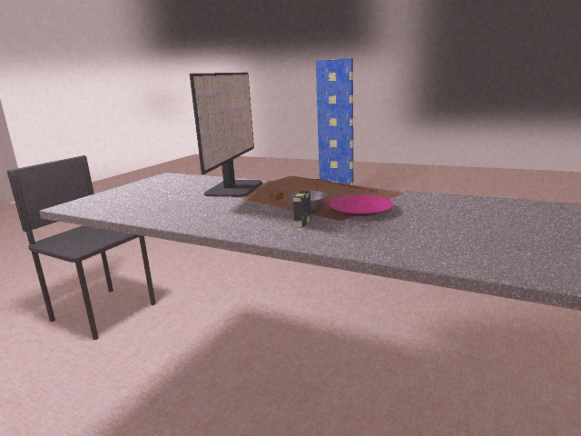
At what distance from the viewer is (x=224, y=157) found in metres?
1.53

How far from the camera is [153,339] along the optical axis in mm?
2135

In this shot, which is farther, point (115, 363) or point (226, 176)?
point (115, 363)

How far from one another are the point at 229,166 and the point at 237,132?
0.15 metres

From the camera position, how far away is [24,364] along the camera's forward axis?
1.99 m

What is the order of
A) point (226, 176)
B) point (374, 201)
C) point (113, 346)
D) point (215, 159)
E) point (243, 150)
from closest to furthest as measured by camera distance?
point (374, 201)
point (215, 159)
point (226, 176)
point (243, 150)
point (113, 346)

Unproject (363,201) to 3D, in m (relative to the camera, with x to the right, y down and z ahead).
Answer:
(0.234, -0.054, 1.362)

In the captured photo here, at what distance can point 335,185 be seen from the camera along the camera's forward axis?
1604 mm

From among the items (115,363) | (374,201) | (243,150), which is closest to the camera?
(374,201)

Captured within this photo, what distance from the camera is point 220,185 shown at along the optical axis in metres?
1.66

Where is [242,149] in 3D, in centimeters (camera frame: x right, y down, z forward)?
(-19.0, -27.3, 169.8)

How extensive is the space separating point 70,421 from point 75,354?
18.42 inches

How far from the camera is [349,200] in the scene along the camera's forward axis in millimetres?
1368

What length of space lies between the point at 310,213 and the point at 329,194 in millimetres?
272

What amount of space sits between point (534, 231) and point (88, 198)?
1.49 metres

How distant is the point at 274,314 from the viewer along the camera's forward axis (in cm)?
229.6

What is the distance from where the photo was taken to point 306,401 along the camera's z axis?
1671 millimetres

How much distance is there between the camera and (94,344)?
2.12 meters

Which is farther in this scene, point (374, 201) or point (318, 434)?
point (318, 434)

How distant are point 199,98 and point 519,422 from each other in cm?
157.0

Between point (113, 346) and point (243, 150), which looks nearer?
point (243, 150)

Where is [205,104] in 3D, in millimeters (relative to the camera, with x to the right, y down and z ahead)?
(-273, -366, 1368)

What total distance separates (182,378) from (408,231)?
49.26 inches
